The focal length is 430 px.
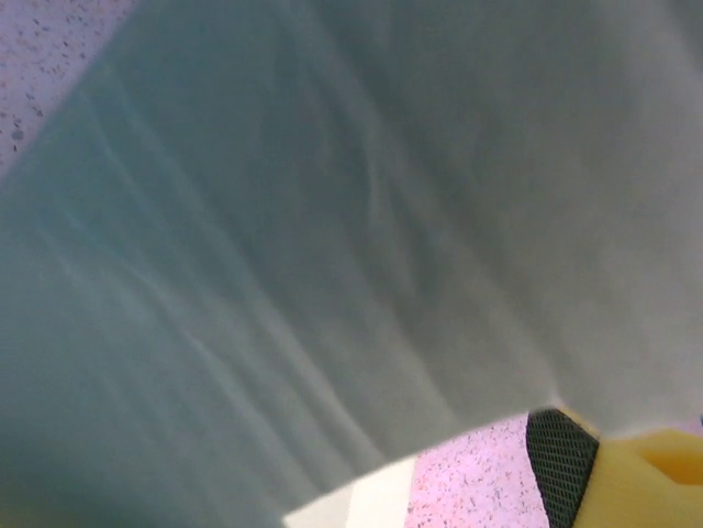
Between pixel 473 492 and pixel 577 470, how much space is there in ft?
0.789

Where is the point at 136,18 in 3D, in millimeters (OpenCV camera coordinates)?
(-116, -133, 229)

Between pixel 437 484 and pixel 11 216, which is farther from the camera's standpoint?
pixel 437 484

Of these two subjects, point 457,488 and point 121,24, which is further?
point 457,488

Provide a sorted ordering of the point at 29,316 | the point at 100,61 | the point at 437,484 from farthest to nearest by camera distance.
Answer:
the point at 437,484 → the point at 100,61 → the point at 29,316

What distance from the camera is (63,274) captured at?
187 millimetres

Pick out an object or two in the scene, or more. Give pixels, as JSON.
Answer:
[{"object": "paper", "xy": [330, 242]}]

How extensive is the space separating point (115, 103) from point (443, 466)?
28.2cm

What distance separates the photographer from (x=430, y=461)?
0.884ft

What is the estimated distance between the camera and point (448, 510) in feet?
0.879

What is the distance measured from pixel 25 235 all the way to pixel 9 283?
2.1 centimetres

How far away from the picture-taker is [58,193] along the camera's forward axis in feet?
0.630

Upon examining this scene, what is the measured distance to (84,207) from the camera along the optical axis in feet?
0.643

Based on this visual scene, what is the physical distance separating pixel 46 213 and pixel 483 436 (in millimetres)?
294

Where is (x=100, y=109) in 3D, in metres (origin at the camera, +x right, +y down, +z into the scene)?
(-0.124, -0.076, 0.209)

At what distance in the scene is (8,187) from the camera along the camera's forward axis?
18.4 centimetres

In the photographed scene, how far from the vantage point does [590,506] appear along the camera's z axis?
7.3 cm

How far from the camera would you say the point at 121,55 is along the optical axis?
0.220 metres
